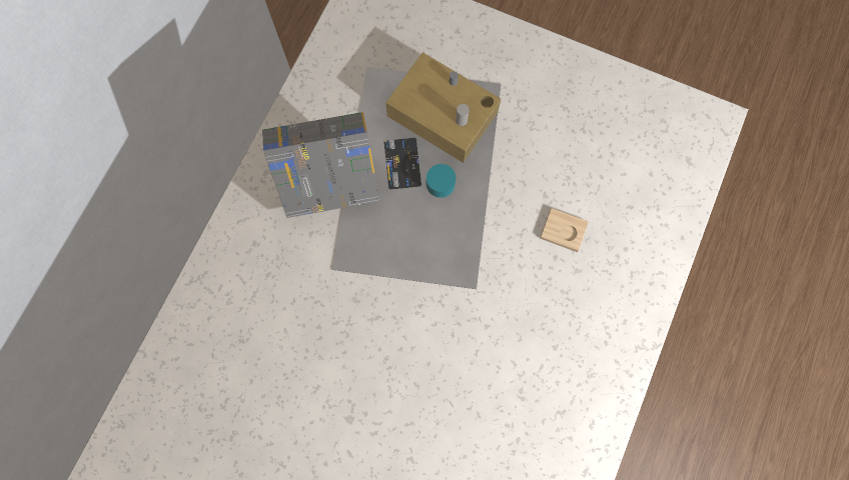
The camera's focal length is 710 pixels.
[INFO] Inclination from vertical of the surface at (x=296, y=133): 66 deg
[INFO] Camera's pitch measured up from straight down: 15 deg
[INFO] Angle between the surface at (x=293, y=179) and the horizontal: 66 deg
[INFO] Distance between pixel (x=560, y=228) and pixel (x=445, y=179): 200 mm
